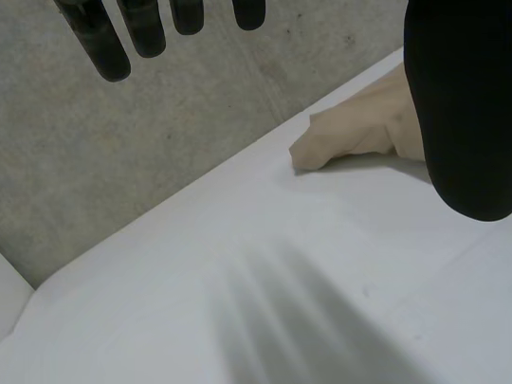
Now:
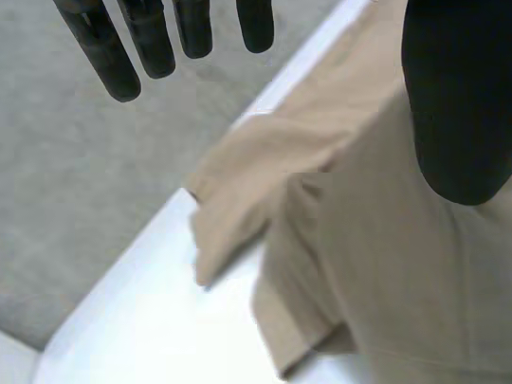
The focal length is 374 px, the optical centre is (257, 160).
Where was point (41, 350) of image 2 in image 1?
[36, 288]
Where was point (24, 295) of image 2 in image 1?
[34, 229]
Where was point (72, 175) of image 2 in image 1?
[113, 129]
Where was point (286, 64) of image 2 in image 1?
[344, 84]
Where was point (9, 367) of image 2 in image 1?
[3, 293]
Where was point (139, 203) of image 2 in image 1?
[167, 174]
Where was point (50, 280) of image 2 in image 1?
[62, 222]
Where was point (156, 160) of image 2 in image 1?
[196, 139]
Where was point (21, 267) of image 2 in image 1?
[39, 202]
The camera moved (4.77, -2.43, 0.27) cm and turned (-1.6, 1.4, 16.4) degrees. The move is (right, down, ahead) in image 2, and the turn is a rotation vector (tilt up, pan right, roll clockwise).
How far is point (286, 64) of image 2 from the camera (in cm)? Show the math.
Same point in image 1: (344, 84)
Lens distortion: small
With the camera's turn undone = (344, 84) rotated by (1.6, -1.4, -16.4) degrees = (309, 53)
Shift in x = 309 - 286 = 23 px
Pixels from centre = 309 - 257 = 52 px
Depth = (focal length * move right - pixels from centre * move ahead) / shift = (374 * 4.77 - 52 * 0.27) / 23 = (1783.98 - 14.04) / 23 = 1769.94 / 23 = 77.0 cm
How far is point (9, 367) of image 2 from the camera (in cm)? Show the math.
Same point in image 1: (3, 293)
Lens distortion: small
With the camera's turn undone = (3, 293) rotated by (1.6, -1.4, -16.4) degrees = (40, 351)
Shift in x = 40 - 9 = 31 px
Pixels from centre = 40 - 257 = -217 px
Depth = (focal length * move right - pixels from centre * move ahead) / shift = (374 * 4.77 - (-217) * 0.27) / 31 = (1783.98 - (-58.59)) / 31 = 1842.57 / 31 = 59.4 cm
